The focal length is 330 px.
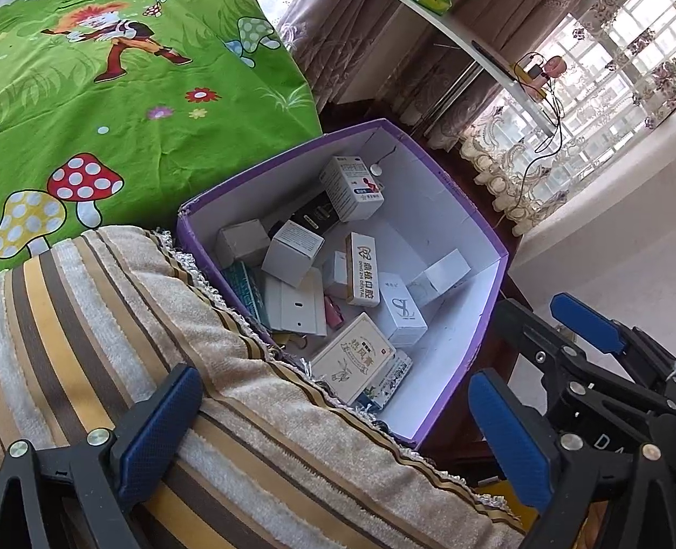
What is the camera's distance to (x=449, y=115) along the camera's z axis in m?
1.437

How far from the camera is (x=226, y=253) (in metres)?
0.297

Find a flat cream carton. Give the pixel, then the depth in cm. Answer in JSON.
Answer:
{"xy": [354, 359], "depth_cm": 29.1}

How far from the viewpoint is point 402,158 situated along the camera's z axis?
0.414 m

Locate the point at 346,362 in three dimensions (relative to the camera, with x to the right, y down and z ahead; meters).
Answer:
(0.007, 0.078, 0.286)

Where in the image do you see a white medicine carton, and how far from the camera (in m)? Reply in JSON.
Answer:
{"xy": [354, 186], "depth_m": 0.352}

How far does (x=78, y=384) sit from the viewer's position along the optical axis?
3.08 inches

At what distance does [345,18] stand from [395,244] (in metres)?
0.815

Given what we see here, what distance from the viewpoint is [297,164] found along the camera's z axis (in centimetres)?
31.2

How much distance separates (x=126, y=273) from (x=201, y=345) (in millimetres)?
53

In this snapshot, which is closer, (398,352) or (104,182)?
(104,182)

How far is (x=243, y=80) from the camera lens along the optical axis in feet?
1.000

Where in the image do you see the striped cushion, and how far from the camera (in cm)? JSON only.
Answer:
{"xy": [178, 332], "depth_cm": 11.7}

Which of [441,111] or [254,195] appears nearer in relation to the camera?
[254,195]

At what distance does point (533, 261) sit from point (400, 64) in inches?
43.84

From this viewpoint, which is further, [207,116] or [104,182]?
[207,116]

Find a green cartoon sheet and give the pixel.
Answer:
(70, 89)

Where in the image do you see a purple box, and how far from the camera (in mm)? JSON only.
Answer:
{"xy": [254, 177], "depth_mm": 264}

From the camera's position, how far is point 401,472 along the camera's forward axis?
0.105 metres

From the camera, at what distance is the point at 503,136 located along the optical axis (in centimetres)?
140.2

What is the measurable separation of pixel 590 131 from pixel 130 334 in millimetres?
1741

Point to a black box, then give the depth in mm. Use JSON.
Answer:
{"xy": [313, 213], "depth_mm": 362}

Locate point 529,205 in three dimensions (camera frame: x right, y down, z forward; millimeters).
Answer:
(966, -348, 1455)
